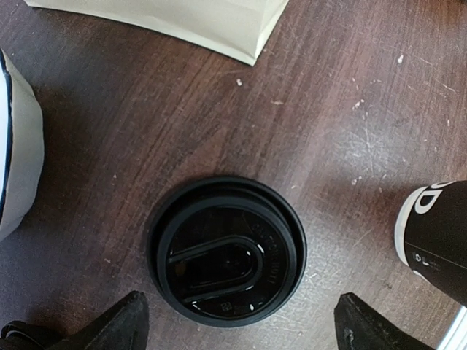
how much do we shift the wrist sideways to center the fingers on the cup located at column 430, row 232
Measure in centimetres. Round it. Right 10 centimetres.
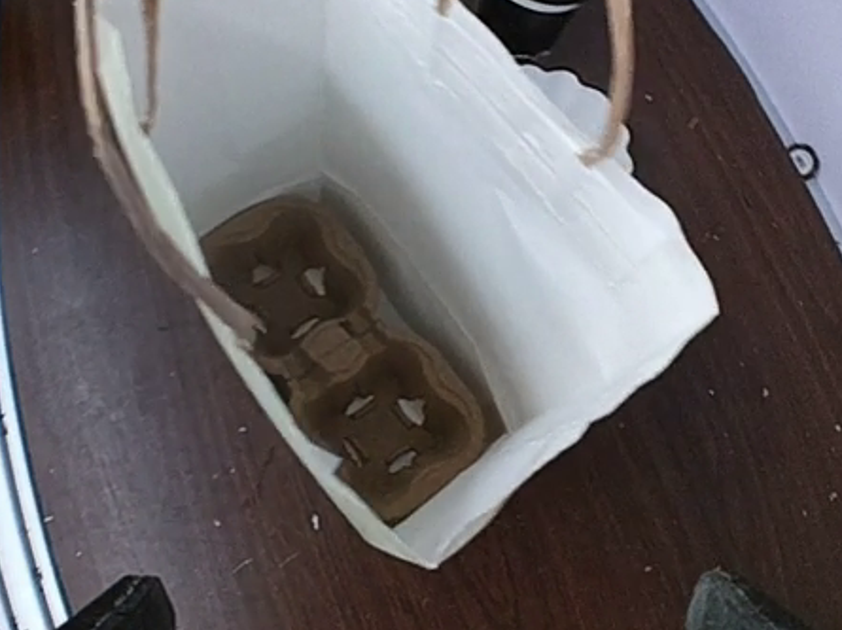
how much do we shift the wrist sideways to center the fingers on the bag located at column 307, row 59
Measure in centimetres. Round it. Left 6 centimetres.
